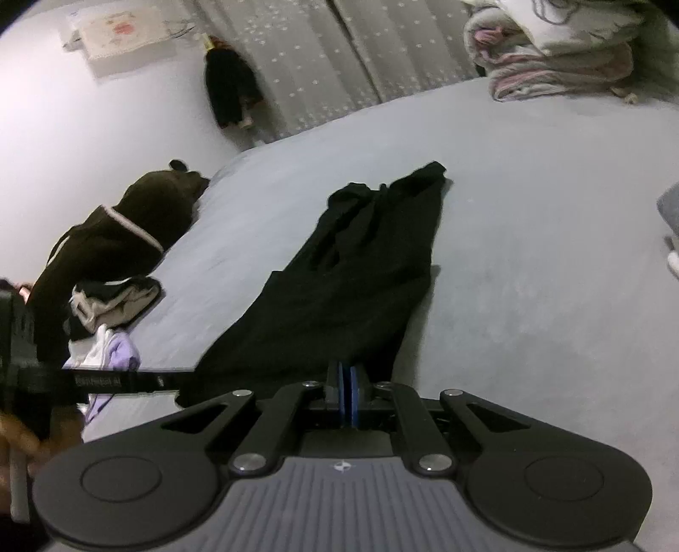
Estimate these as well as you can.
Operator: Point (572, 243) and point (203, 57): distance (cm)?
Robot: Close to 315.7 centimetres.
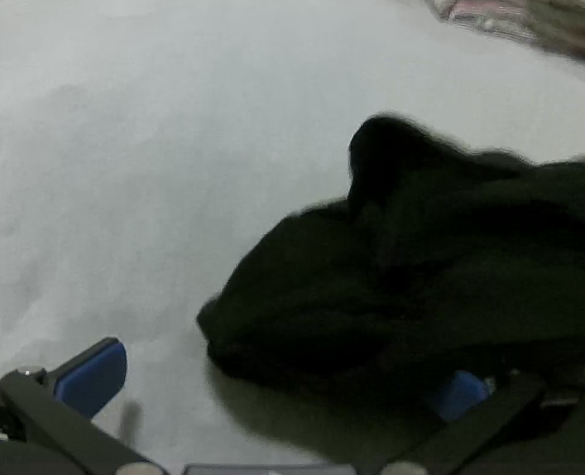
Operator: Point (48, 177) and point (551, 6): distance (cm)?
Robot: Close to 95.8 centimetres.
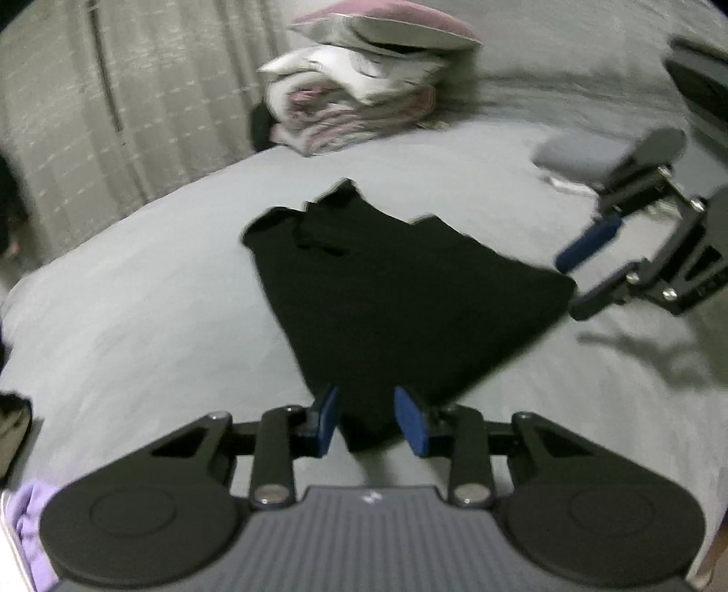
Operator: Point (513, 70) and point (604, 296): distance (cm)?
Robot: Close to 85.2 centimetres.
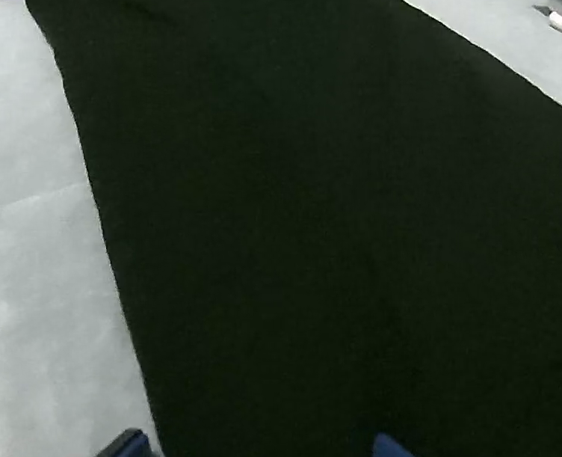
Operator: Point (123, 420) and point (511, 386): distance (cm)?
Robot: Close to 12.2 centimetres.
